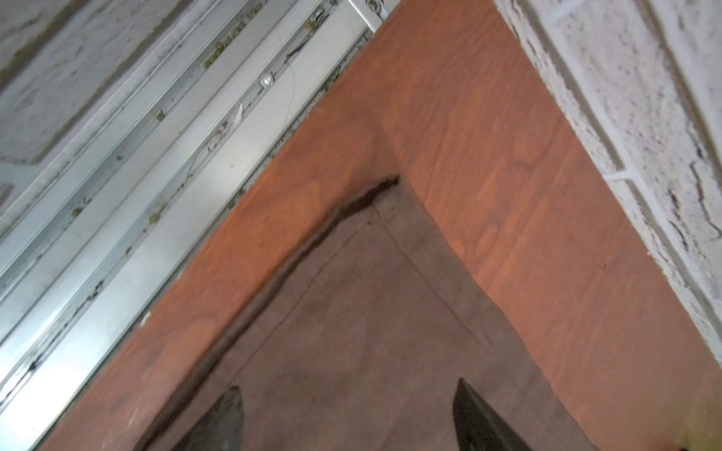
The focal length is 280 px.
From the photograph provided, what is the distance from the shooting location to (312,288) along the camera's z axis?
0.159 meters

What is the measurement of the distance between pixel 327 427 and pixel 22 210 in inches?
7.96

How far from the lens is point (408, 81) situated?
18.2 cm

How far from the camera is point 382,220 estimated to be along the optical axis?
17.5cm

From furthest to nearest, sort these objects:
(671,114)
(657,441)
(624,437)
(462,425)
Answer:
(657,441), (624,437), (671,114), (462,425)

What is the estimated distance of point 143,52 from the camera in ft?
0.519

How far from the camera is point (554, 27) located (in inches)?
7.62

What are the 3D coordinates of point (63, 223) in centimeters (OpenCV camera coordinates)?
(-16.1, -0.1, 14.3)

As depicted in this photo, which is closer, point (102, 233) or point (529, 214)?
point (102, 233)

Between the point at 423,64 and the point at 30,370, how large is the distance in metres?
0.269

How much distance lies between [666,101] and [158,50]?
0.319m

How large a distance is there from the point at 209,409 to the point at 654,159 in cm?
34.5

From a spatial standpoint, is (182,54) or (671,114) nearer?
(182,54)

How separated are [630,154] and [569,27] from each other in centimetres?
11.1

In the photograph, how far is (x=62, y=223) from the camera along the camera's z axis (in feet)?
0.470

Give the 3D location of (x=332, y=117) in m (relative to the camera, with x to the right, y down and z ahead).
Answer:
(-0.017, -0.058, 0.163)

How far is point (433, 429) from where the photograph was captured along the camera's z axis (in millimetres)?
192

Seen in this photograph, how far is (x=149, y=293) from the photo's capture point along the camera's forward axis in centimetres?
14.0

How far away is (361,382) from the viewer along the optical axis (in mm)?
171

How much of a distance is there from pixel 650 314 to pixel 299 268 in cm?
36.5

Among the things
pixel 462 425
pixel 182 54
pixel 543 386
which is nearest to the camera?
pixel 462 425

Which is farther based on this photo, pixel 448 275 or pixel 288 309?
pixel 448 275

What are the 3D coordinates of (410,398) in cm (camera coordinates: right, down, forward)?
(3.3, 11.0, 18.4)
